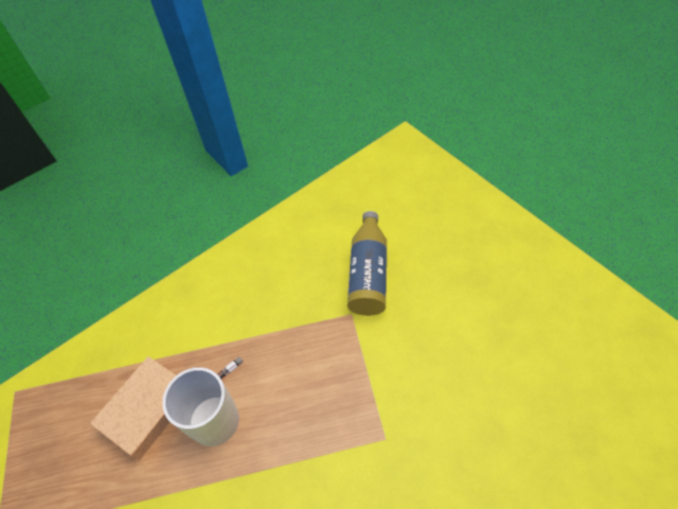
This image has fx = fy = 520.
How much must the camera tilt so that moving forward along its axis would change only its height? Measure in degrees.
33
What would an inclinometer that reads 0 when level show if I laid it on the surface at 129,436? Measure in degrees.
0
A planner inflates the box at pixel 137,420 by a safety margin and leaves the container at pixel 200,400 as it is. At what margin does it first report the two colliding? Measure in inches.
0.7
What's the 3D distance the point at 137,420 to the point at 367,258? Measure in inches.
17.2
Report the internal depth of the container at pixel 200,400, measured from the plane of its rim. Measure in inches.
4.4
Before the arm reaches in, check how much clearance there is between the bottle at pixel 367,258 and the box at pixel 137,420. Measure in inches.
11.0
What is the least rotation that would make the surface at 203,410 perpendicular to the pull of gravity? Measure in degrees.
1
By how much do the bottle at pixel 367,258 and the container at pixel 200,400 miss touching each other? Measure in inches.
9.2
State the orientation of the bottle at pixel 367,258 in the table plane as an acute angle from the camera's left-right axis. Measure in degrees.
86
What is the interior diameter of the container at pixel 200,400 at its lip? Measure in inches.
3.0
